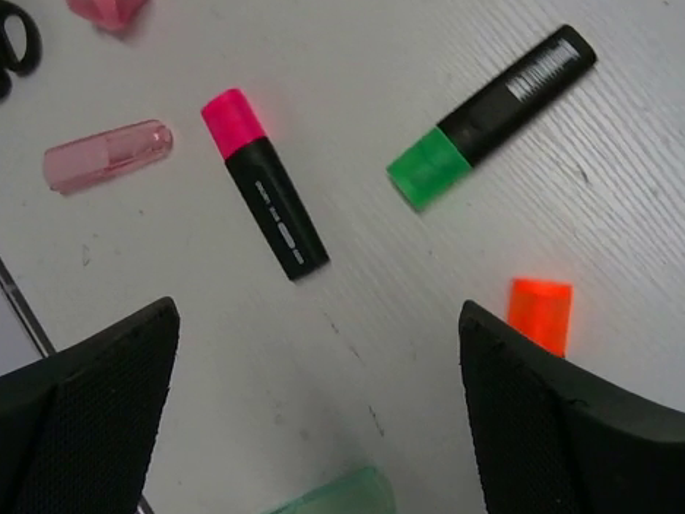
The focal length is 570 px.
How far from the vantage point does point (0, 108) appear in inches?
14.38

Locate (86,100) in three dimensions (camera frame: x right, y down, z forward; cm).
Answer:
(-15.5, -9.6, 34.4)

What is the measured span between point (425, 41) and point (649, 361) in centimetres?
18.1

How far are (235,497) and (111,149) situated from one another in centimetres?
20.7

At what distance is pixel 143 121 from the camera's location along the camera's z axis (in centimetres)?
32.2

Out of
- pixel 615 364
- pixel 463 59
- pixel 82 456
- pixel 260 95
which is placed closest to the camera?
pixel 82 456

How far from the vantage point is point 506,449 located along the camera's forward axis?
107mm

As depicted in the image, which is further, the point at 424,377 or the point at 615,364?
the point at 424,377

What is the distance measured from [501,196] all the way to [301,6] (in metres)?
0.146

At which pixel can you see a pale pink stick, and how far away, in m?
[107, 156], 0.326 m

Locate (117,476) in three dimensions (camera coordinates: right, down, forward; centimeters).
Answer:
(-4.3, 4.2, 11.0)

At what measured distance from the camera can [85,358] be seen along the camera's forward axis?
0.337ft

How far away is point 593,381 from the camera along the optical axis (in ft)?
0.310

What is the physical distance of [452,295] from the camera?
0.908 ft

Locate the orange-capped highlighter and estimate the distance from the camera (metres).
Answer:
(541, 313), 0.252 metres

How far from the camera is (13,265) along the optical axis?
36.1 cm

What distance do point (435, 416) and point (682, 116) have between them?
0.577 feet

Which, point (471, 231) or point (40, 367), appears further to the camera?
point (471, 231)

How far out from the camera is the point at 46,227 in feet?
1.158
